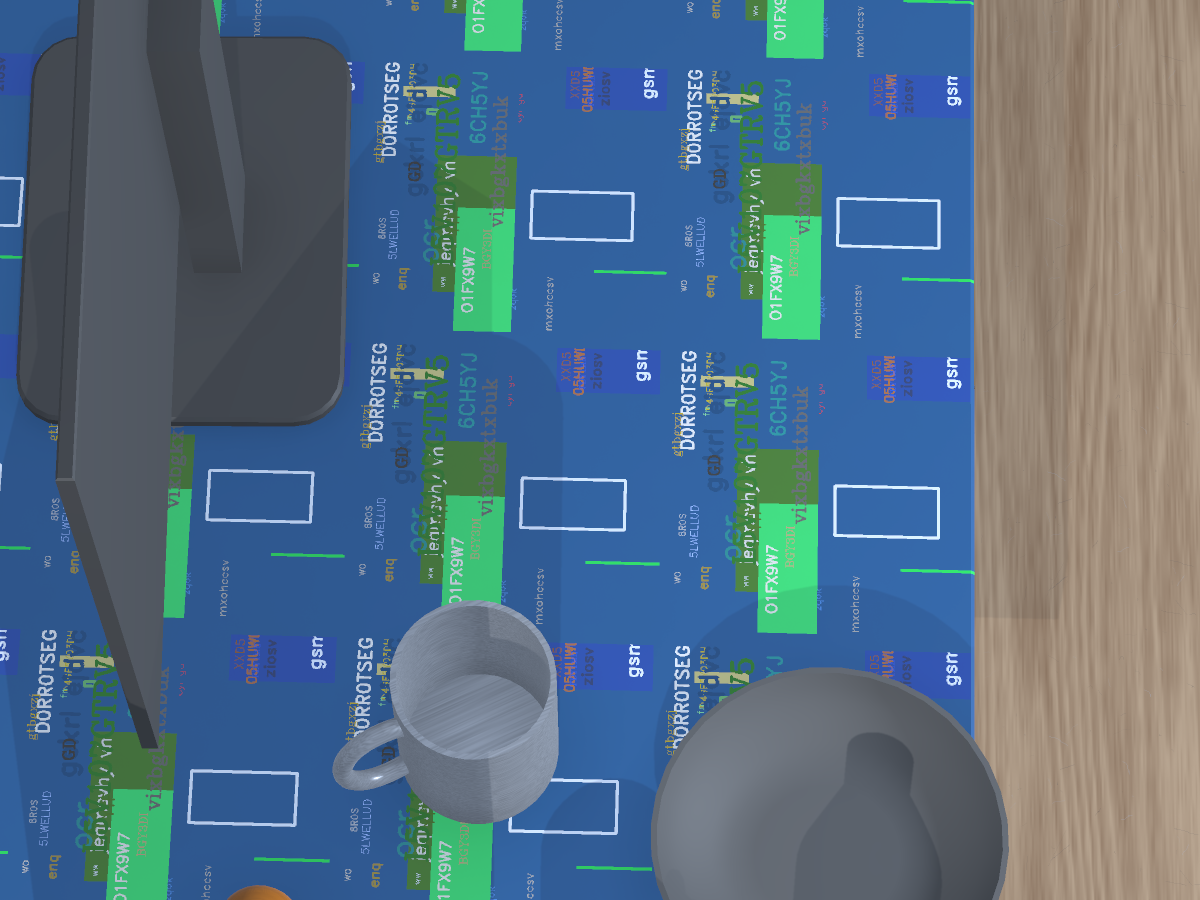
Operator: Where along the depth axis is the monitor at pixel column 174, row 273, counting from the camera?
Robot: Roughly 2.33 metres.
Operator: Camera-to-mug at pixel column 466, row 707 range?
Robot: Roughly 2.35 metres.
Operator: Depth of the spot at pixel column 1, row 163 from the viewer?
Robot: Roughly 2.46 metres.
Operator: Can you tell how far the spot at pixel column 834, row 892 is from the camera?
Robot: Roughly 2.32 metres.
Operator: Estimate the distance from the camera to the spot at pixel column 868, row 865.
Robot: Roughly 2.32 metres.
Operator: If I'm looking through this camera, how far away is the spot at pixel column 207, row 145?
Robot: Roughly 2.27 metres.
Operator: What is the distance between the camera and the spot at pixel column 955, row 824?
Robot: Roughly 2.32 metres.
